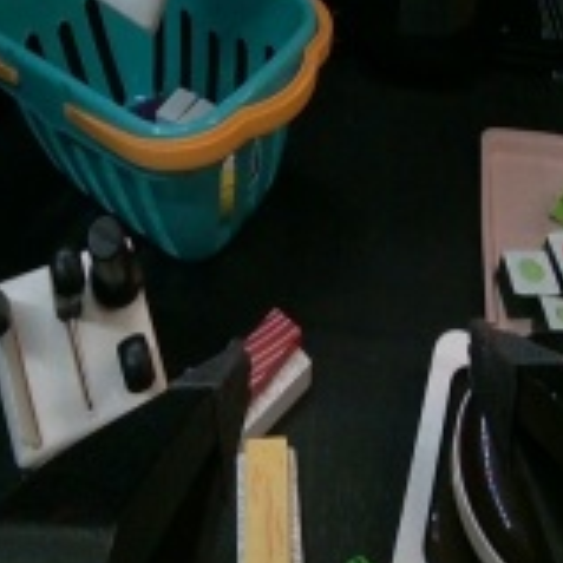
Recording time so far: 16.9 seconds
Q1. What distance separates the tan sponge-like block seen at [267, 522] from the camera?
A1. Close to 29.9 centimetres.

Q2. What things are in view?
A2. There is a teal basket with an orange handle, a white board with black-topped items, sushi-like pieces, a pink tray and a dark round object with a pale rim.

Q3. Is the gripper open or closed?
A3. The gripper is open.

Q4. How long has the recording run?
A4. 16.9 seconds

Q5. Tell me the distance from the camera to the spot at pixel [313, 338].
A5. Roughly 37.7 centimetres from the viewpoint.

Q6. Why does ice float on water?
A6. Ice floats because it is less dense than liquid water.

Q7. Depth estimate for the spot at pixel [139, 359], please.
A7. Looks like 22.3 centimetres.

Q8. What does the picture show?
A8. A gripper's two dark fingers reach over a black surface with toy-like sushi pieces, a basket, a tray and other small items.

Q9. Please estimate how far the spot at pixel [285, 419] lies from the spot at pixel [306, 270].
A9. They're about 9.4 centimetres apart.

